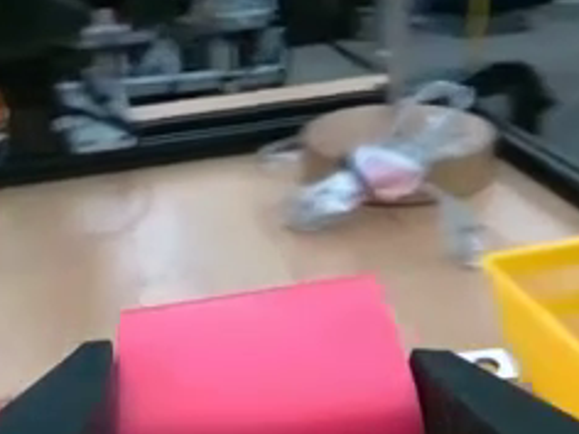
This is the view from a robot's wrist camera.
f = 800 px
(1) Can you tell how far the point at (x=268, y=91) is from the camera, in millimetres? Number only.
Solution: 837
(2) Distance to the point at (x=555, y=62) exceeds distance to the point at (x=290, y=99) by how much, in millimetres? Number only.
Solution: 3062
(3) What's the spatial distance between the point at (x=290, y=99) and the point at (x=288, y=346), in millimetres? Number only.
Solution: 701
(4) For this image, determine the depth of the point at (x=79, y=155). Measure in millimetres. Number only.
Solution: 651
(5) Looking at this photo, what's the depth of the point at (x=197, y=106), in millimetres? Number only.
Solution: 780
